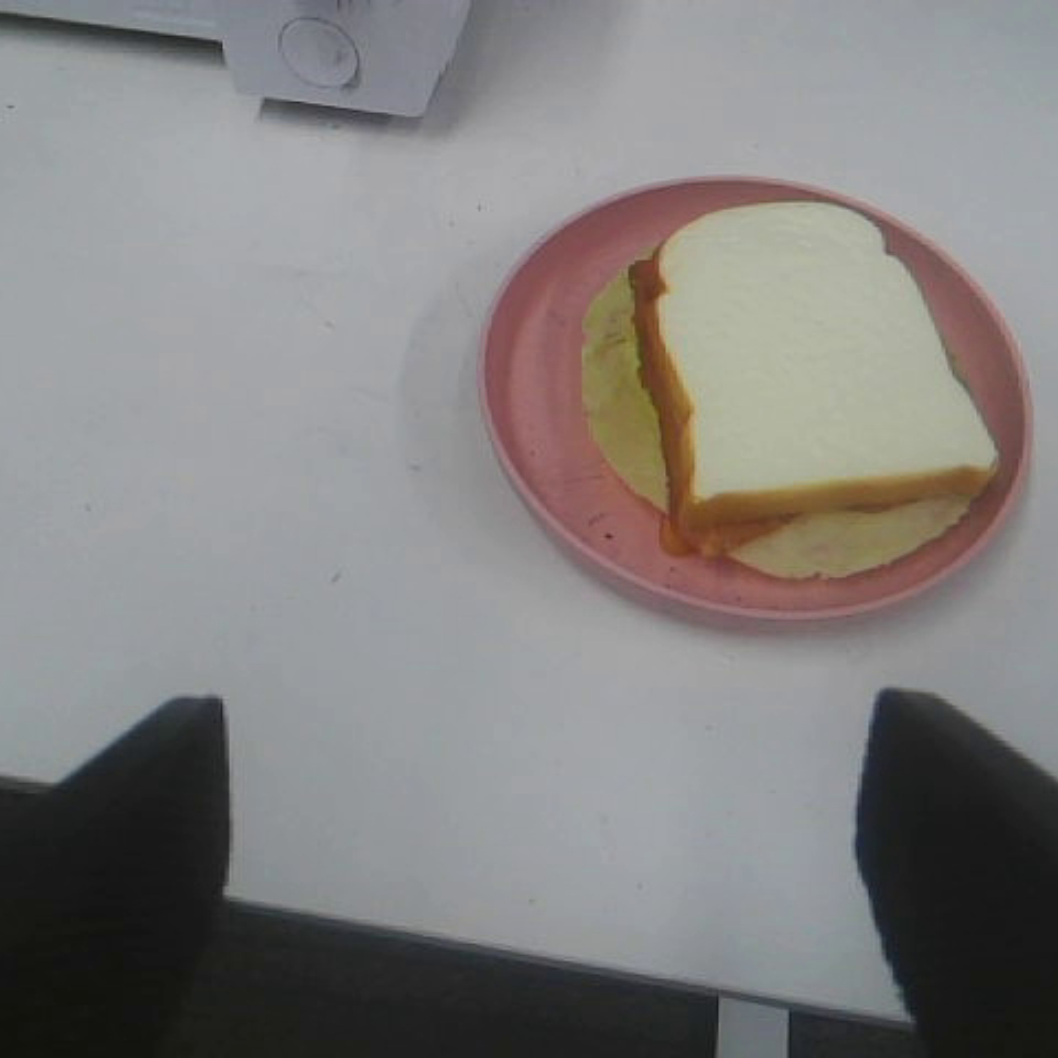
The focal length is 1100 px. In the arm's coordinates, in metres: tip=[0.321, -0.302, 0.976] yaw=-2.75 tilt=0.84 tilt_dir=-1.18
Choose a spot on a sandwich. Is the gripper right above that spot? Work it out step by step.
Sandwich: pixel (799, 366)
Going straight down, the gripper lands at: (519, 961)
Gap right in the picture ≈ 0.098 m
Gap up in the picture ≈ 0.192 m
Picture right, in the arm's axes = (cos(yaw), sin(yaw)) = (cos(-2.75), sin(-2.75)) = (-0.924, -0.382)
Picture up, in the arm's axes = (-sin(yaw), cos(yaw)) = (0.382, -0.924)
Move = gap right × picture right + gap up × picture up = 0.098 × (-0.924, -0.382) + 0.192 × (0.382, -0.924) = (-0.017, -0.215) m
Target = tip + move = (0.321, -0.302) + (-0.017, -0.215) = (0.304, -0.517) m
Distance to move = √((-0.017)² + (-0.215)²) = 0.216 m
Lined up (within 0.02 m)? 0.216 ≥ 0.02, so no
